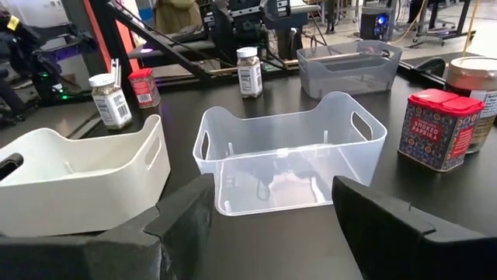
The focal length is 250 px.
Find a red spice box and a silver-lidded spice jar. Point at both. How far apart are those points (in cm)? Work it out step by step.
Red spice box: at (443, 113), depth ≈ 27.7 cm
Silver-lidded spice jar: at (107, 94), depth ≈ 54.1 cm
Gap in the image plane ≈ 52.6 cm
Depth gap = 54.1 - 27.7 = 26.4 cm
Total distance = √(gap in the image plane² + depth gap²) = √(52.6² + 26.4²) = 58.9 cm
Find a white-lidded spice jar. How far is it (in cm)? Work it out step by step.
Location: (249, 62)
Edge pixels: (246, 48), (252, 97)
Apparent size = √((252 - 246)² + (97 - 48)²) = 49 px
Real size ≈ 11.1 cm
Depth = focal length × real size / apparent size = 250 × 11.1 / 49 = 56.6 cm
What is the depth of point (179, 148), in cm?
42.7
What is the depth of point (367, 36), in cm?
381.5
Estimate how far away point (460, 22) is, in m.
3.40
